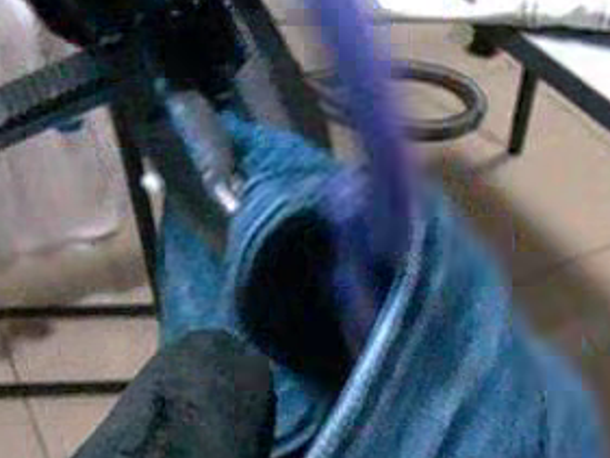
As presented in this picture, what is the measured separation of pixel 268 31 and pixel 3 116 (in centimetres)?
7.1

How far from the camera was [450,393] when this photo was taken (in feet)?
0.351

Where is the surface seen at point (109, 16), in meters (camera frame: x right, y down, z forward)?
(-0.042, -0.046, 0.207)

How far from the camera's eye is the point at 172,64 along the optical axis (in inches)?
7.86

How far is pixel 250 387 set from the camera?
0.091 metres

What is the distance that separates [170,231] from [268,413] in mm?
106

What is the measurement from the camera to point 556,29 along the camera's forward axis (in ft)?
1.623

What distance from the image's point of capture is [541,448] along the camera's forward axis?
113 mm

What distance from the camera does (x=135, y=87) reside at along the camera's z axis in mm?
202

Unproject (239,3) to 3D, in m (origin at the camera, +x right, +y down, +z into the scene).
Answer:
(-0.014, -0.051, 0.210)

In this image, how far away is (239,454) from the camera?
3.28 inches

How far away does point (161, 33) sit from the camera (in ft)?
0.680

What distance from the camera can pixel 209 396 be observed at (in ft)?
0.282

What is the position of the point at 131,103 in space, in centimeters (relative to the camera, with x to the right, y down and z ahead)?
(-3.7, -2.7, 20.2)
